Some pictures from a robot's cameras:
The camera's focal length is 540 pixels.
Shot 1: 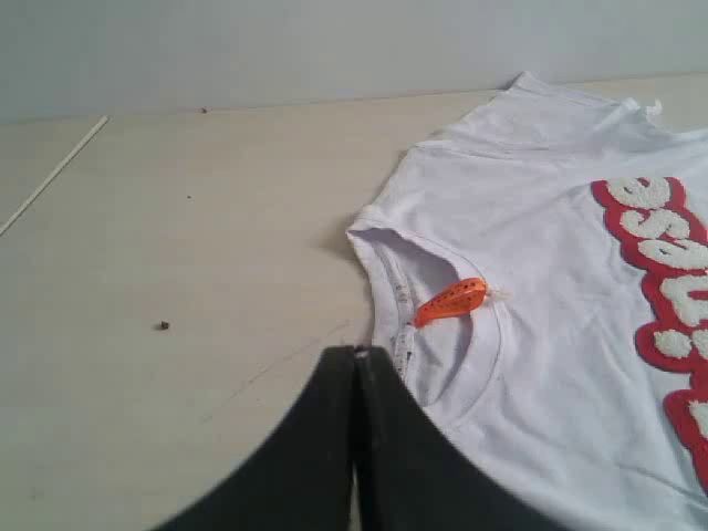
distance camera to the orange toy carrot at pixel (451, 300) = 34.4 cm
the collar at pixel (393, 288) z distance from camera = 38.5 cm
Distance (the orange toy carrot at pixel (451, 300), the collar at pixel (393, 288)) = 5.3 cm
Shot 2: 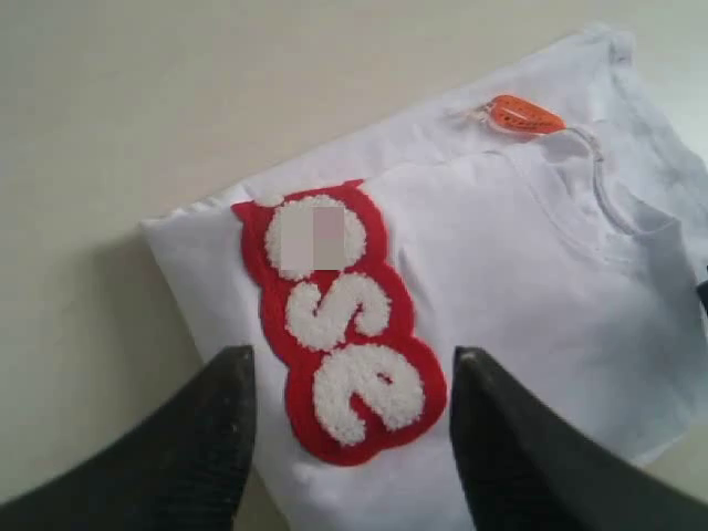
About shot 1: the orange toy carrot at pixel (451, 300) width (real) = 1.9 cm
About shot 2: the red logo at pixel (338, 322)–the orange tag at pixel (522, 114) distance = 20.3 cm
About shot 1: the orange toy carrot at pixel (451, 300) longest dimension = 5.2 cm
